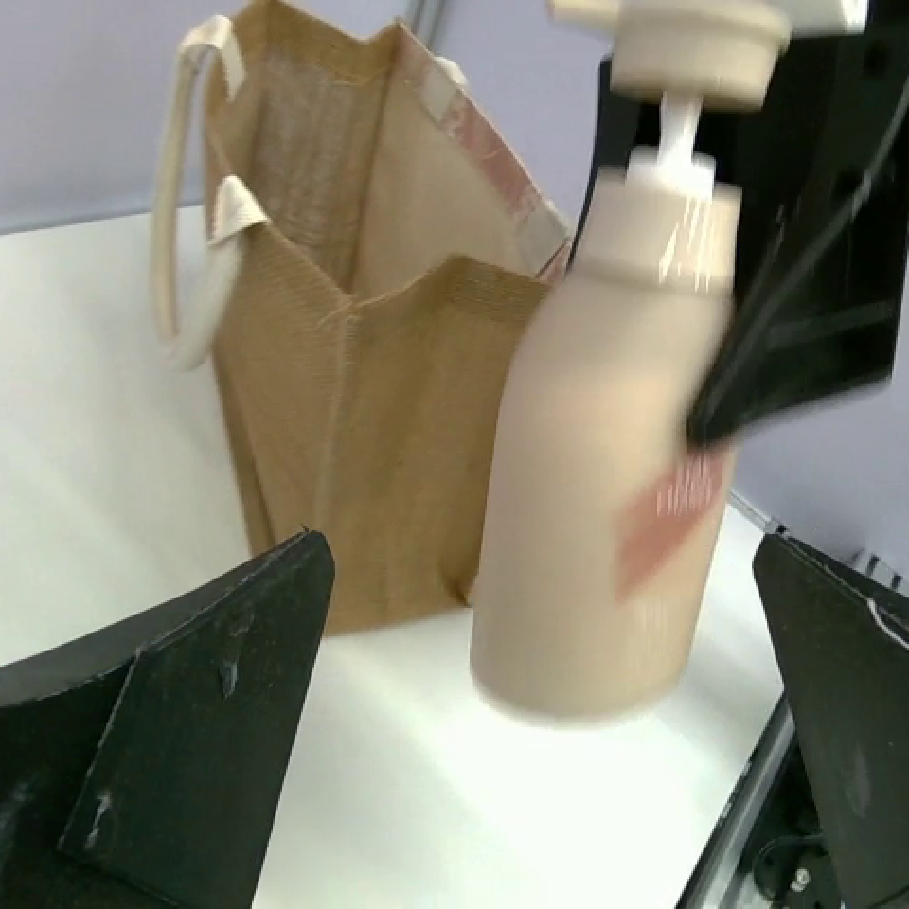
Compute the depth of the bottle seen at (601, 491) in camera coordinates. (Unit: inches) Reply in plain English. Depth: 7.6 inches.
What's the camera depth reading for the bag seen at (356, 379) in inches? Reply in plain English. About 12.5 inches.
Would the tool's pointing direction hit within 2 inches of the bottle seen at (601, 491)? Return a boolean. True
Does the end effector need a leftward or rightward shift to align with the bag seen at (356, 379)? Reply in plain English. Pretty sure it's left.
